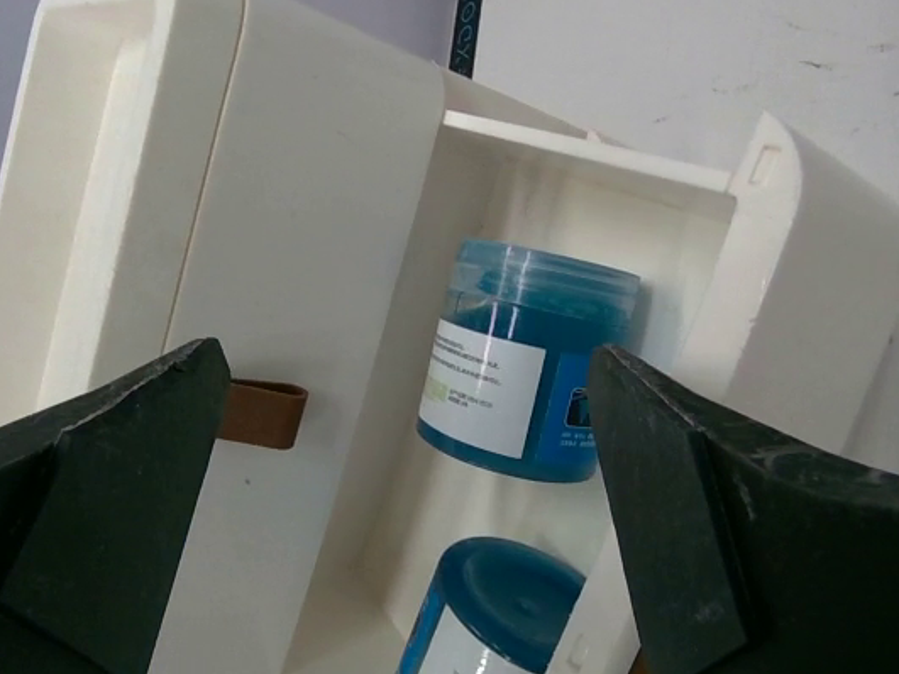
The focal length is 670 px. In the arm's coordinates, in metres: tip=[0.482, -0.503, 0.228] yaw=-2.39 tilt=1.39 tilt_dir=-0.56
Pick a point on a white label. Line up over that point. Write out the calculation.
White label: pixel (483, 378)
Spot straight below the gripper: (830, 436)
Offset right in the image ~ -0.034 m
Offset up in the image ~ 0.009 m
Image right, in the arm's axes = (cos(yaw), sin(yaw)) = (cos(-2.39), sin(-2.39)) = (-0.731, -0.683)
Image up, in the arm's axes = (-sin(yaw), cos(yaw)) = (0.683, -0.731)
Move = offset right * image right + offset up * image up = -0.034 * (-0.731, -0.683) + 0.009 * (0.683, -0.731) = (0.031, 0.017) m
New position = tip + move = (0.482, -0.503) + (0.031, 0.017) = (0.513, -0.486) m
Length of the move = sqrt(0.031**2 + 0.017**2) = 0.035 m
Lined up already (within 0.02 m)? 0.035 >= 0.02, so no
